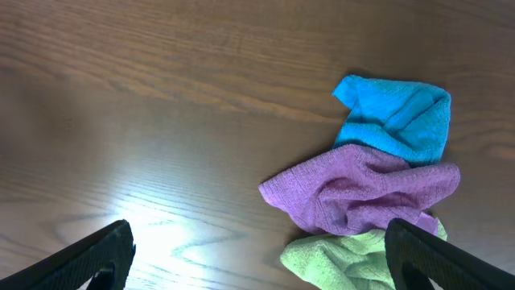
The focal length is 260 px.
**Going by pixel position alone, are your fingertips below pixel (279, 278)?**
No.

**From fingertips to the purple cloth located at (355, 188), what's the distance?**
My estimate: 286 mm.

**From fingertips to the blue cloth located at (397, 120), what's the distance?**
My estimate: 347 mm.

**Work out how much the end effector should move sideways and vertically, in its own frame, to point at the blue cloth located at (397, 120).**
The sideways and vertical offset from the gripper's axis to the blue cloth located at (397, 120) is 200 mm to the right and 51 mm down.

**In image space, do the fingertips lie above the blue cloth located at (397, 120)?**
No.

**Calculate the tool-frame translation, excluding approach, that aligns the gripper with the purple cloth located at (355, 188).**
The gripper should go 132 mm to the right and 126 mm down.

